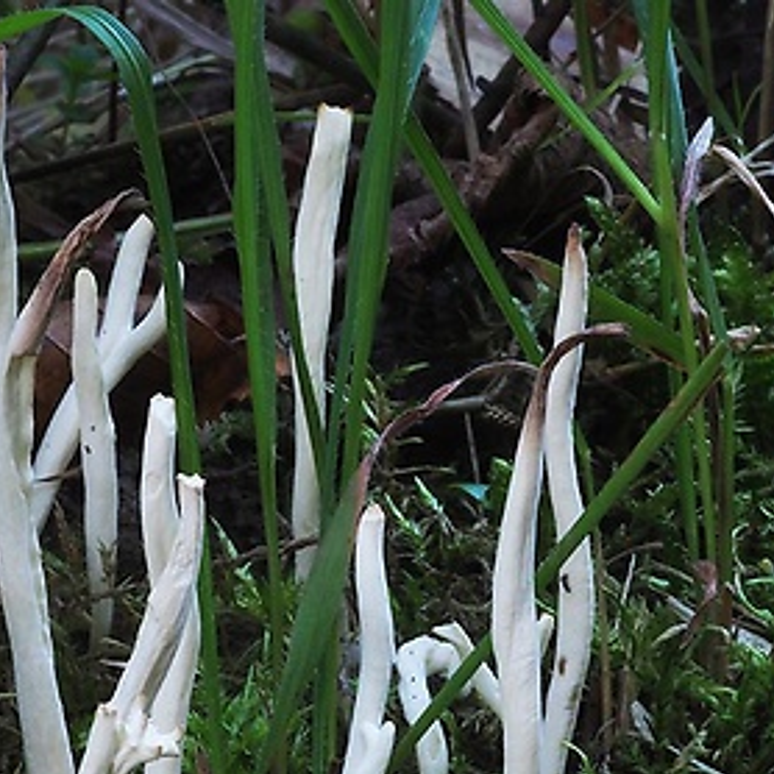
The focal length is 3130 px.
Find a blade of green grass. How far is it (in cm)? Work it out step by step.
Location: (583, 527)
Edges: (388, 767), (728, 349)
Size in the image = √((728 − 388)² + (767 − 349)²) = 539 px
True size ≈ 5.3 cm
Distance = focal length × true size / size in the image = 3130 × 5.3 / 539 = 30.8 cm
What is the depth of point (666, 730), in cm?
37.7
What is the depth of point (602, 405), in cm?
44.3
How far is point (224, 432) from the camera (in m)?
0.432
